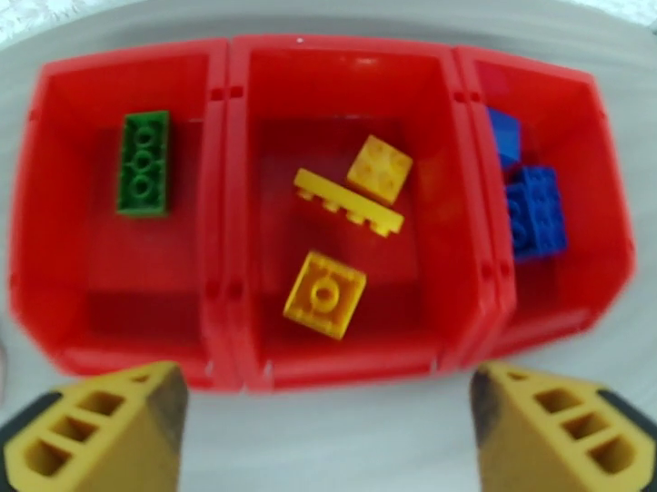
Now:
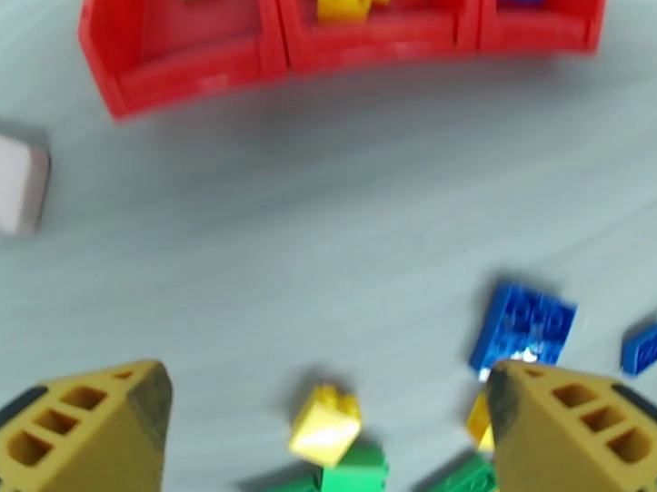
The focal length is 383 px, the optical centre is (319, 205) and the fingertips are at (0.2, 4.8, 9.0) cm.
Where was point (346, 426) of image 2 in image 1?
out of view
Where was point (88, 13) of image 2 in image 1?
[17, 280]
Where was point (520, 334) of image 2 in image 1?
out of view
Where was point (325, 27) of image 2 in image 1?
[286, 356]
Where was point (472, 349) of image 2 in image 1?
out of view
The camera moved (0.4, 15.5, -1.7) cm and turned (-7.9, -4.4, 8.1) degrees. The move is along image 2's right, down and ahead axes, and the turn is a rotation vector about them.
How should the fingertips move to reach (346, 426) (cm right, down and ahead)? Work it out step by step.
Match in image 1: out of view, so can't triangulate
Estimated depth ~ 19.5 cm
Right of the camera ~ 1.6 cm
Down from the camera ~ 13.0 cm
Offset = (right, down, depth) - fingertips = (1.6, 13.0, 19.5) - (0.2, 4.8, 9.0) = (1.4, 8.2, 10.5) cm
Between the fingers? no
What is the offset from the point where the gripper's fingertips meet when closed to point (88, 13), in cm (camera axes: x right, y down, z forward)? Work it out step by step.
Match in image 1: (17, 280)
Lens distortion: too large to triangulate
Estimated depth ~ 17.0 cm
Right of the camera ~ -13.8 cm
Down from the camera ~ -11.5 cm
Offset = (right, down, depth) - fingertips = (-13.8, -11.5, 17.0) - (0.2, 4.8, 9.0) = (-14.0, -16.3, 8.0) cm
Between the fingers? no
